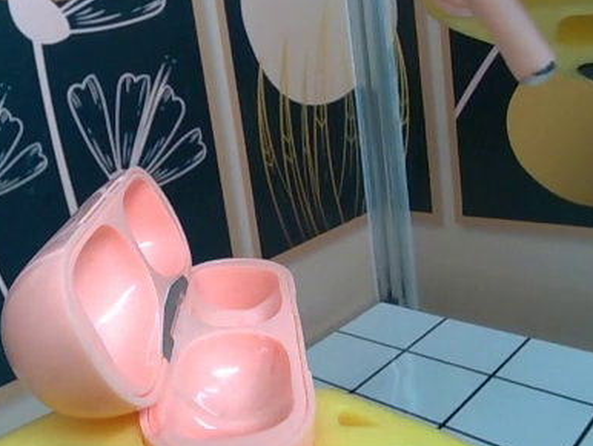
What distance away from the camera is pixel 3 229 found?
483 millimetres

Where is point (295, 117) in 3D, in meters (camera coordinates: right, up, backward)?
(-0.002, 0.128, -0.737)

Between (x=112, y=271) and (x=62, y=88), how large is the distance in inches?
18.86

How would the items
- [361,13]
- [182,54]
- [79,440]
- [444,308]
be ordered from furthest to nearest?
[444,308] > [361,13] > [182,54] > [79,440]

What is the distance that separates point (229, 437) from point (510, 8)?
7.1 centimetres

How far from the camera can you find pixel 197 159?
24.79 inches

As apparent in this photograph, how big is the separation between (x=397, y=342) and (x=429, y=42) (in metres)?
0.378

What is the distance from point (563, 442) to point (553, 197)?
0.959ft

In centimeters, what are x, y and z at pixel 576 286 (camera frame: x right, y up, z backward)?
(32.0, -7.2, -74.1)

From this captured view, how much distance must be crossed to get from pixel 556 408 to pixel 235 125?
415 millimetres

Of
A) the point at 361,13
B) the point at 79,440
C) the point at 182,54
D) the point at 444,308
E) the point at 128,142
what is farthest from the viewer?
the point at 444,308

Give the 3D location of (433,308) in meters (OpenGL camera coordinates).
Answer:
(0.189, -0.118, -0.883)

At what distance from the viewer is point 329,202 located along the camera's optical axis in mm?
800

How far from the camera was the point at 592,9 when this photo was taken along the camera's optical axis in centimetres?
10.4

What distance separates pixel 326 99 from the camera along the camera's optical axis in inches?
30.54

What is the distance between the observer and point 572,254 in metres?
0.736

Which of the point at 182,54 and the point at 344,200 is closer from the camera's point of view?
the point at 182,54

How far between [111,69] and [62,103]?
6.0 cm

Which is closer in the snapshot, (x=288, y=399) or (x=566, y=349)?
(x=288, y=399)

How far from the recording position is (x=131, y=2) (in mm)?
550

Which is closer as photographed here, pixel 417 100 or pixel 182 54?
pixel 182 54

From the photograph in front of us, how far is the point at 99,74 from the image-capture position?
1.750 feet

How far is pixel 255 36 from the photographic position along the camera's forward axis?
0.673 metres
